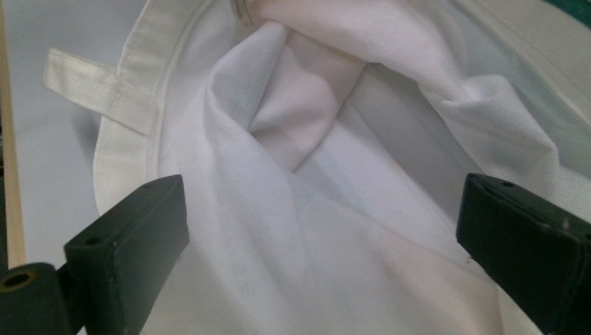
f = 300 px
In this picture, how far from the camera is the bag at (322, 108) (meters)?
roughly 0.195m
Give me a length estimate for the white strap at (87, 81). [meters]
roughly 0.066m
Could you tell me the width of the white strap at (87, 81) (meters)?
roughly 0.025m
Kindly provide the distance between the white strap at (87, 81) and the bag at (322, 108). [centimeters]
roughly 13.4cm
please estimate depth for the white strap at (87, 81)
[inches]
roughly 6.4in
